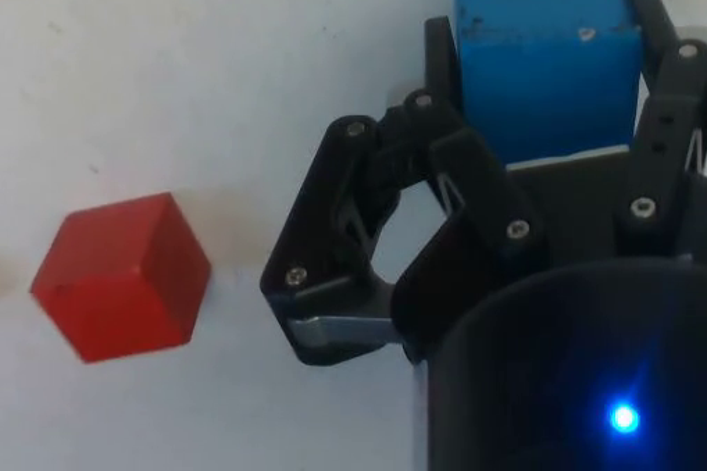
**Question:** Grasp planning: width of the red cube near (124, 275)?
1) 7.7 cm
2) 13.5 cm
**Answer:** 1

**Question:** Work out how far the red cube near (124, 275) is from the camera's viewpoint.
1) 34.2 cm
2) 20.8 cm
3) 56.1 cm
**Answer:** 1

